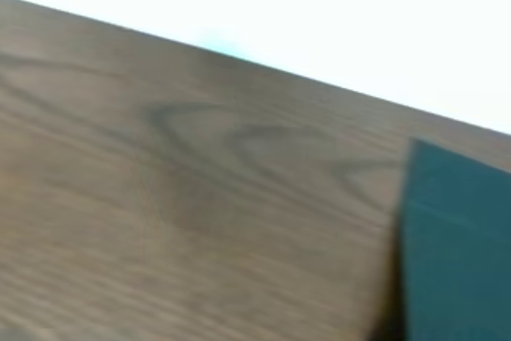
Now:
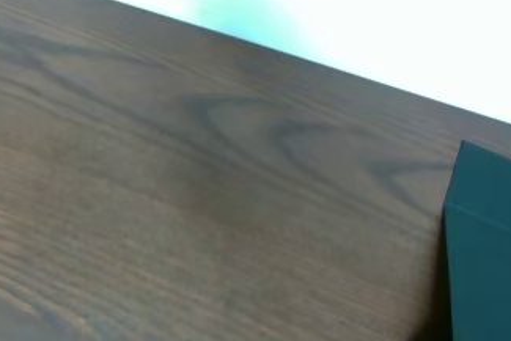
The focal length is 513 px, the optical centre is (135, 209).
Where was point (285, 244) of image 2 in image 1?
[246, 246]
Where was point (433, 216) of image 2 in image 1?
[386, 211]
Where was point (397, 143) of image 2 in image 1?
[350, 143]
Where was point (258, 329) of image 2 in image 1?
[222, 331]
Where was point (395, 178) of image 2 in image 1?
[350, 177]
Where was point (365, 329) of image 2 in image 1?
[327, 325]
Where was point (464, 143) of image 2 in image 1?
[415, 141]
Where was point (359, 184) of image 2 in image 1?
[315, 184]
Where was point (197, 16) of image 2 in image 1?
[152, 26]
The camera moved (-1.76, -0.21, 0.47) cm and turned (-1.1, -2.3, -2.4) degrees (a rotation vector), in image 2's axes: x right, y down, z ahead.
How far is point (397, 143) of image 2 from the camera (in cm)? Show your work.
Match in image 1: (350, 143)
Lens distortion: small
Corrected for the turn = (350, 143) rotated by (1.1, 2.3, 2.4) degrees = (378, 141)
Disparity in x = 378 - 397 = -19 px
Pixels from centre = 378 - 135 = 243 px
Depth = (focal length * move right - pixels from centre * move ahead) / disparity = (513 * (-1.76) - 243 * 0.47) / (-19) = (-902.88 - 114.21) / (-19) = -1017.09 / (-19) = 53.5 cm
